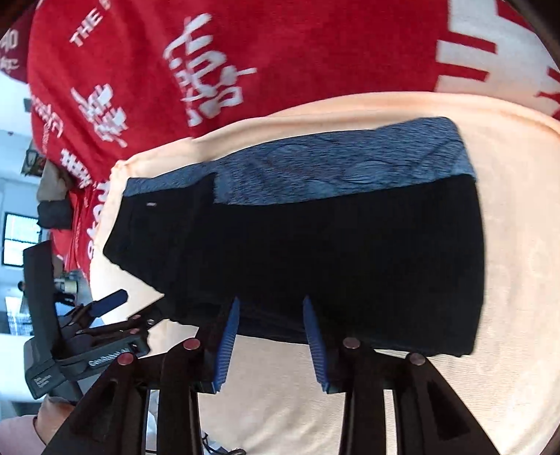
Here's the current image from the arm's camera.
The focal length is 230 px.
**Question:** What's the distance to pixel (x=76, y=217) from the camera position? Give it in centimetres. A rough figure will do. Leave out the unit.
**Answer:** 91

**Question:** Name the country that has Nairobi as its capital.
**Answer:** Kenya

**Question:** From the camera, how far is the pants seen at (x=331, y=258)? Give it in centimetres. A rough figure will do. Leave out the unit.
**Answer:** 15

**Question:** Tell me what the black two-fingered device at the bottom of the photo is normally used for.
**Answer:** Gripping and picking things up

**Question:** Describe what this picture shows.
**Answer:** A black gripper with blue-tipped fingers is held over a folded black garment with a dark blue band, lying on a cream cloth with red fabric bearing white writing behind it.

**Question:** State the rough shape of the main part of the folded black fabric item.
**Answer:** Roughly rectangular

